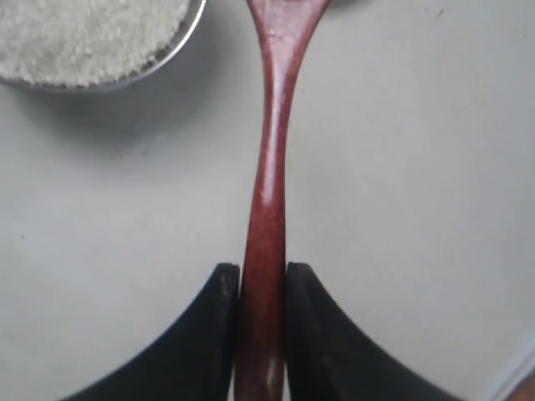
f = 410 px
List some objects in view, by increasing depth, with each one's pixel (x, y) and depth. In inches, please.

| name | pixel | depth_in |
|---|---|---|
| white rice | [69, 43] | 7.4 |
| metal bowl | [185, 29] | 8.1 |

